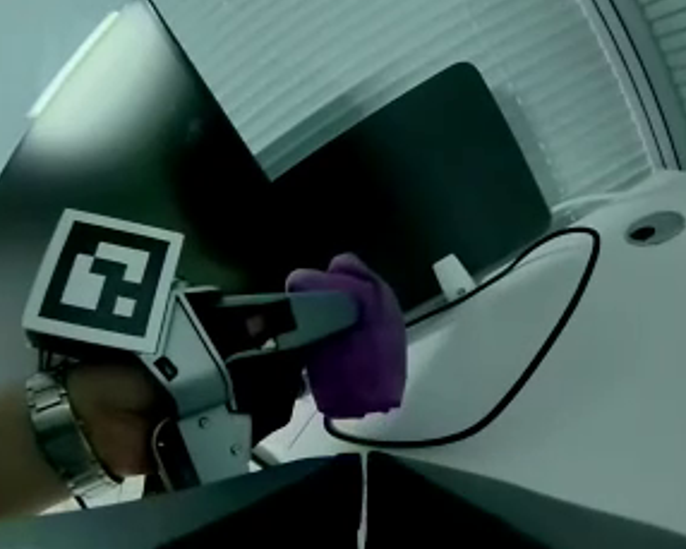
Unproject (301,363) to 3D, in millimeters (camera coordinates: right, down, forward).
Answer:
(-28, 59, 240)

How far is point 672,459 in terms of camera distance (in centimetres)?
13.6

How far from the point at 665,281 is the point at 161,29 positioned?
489 mm

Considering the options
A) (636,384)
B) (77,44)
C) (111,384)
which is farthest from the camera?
(77,44)

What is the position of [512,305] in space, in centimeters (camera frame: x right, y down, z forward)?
(17.6, 3.4, 35.6)

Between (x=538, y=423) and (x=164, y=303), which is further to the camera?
(x=538, y=423)

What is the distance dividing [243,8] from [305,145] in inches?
8.42

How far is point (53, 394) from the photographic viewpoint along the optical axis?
0.493 feet

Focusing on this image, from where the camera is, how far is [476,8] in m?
0.384

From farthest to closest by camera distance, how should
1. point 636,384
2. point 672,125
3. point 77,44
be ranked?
point 77,44, point 672,125, point 636,384

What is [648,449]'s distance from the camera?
151 mm

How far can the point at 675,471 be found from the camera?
0.429 feet

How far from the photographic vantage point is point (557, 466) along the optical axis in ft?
0.605

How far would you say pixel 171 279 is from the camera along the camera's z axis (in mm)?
167

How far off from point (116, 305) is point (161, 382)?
0.041 meters

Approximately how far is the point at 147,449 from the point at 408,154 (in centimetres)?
38.3

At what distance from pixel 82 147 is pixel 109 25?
0.407 feet

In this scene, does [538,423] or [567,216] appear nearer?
[538,423]

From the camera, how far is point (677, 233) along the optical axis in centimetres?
26.8

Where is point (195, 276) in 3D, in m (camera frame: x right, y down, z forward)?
(-0.142, 0.003, 0.340)

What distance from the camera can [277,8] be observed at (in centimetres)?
41.9

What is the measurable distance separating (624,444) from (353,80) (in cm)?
47.2

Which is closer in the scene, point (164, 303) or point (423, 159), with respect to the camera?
point (164, 303)
